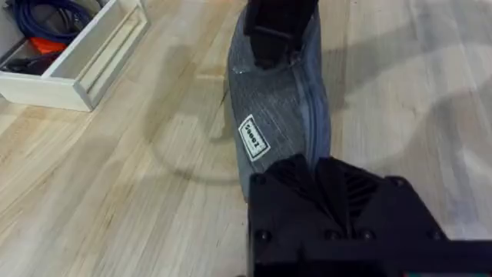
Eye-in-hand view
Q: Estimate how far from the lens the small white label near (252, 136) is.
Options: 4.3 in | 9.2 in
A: 9.2 in
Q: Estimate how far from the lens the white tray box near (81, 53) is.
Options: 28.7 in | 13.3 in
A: 13.3 in
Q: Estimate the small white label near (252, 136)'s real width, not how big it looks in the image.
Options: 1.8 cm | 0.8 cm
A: 1.8 cm
